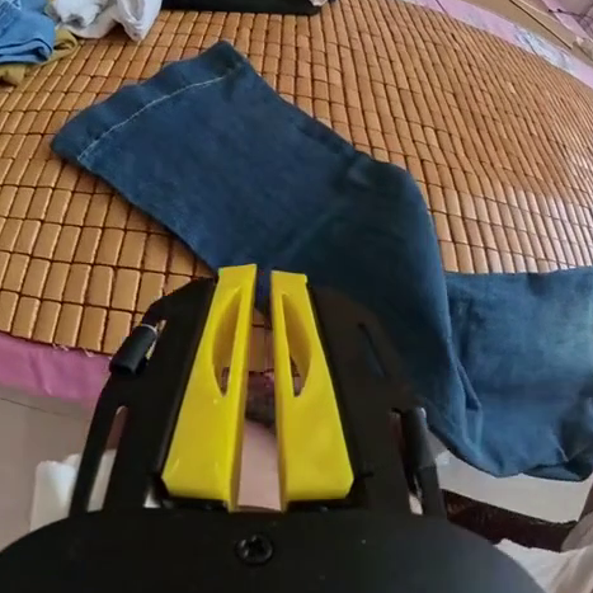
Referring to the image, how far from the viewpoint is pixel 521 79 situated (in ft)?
1.999

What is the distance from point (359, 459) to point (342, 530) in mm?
18

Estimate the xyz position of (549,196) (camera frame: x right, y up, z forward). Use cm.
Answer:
(40.1, 14.9, 47.4)

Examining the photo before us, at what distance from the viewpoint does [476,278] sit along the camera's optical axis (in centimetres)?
37.1

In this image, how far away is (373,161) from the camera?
1.219 ft

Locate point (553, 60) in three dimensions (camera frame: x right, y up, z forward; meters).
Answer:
(0.750, 0.648, 0.734)

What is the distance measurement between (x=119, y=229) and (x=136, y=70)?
0.822 ft

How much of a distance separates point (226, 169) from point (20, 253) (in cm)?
22.3

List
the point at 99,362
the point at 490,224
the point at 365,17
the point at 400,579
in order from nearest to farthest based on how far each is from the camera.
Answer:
1. the point at 400,579
2. the point at 99,362
3. the point at 490,224
4. the point at 365,17

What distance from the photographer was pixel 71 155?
309mm

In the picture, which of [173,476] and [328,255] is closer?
[173,476]

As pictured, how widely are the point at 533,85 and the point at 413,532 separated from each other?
915mm

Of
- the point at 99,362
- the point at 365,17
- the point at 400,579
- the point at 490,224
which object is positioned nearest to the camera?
the point at 400,579

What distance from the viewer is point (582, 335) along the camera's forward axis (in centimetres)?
37.9

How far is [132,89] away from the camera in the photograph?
0.343m

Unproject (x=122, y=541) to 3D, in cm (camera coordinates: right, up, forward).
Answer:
(-2.7, -4.1, 4.6)

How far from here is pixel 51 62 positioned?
1.191 feet

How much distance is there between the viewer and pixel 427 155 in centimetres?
43.3

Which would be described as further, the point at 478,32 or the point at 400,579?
the point at 478,32

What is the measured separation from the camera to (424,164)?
424 millimetres

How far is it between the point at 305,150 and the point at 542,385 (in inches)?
14.75

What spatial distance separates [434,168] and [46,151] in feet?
1.543

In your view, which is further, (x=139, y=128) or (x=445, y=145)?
(x=445, y=145)
